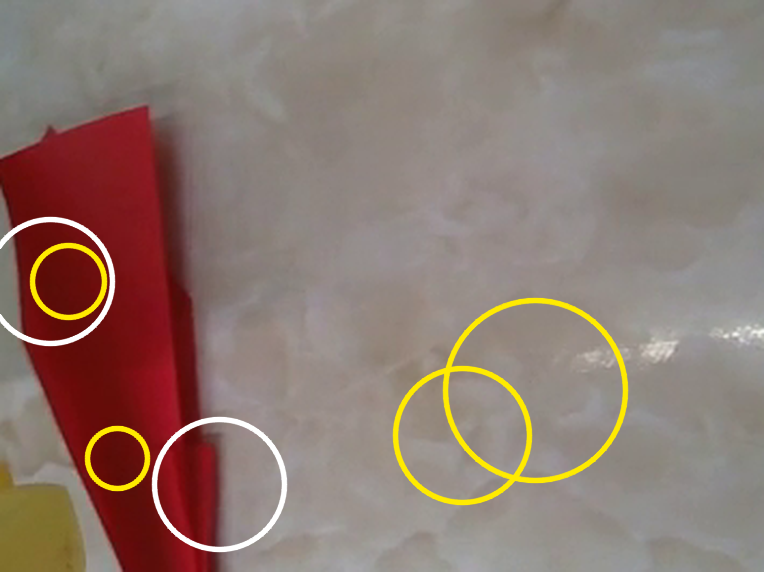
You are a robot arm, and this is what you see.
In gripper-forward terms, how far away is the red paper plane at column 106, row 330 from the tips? about 13.9 cm
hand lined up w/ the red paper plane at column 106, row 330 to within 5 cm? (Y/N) N
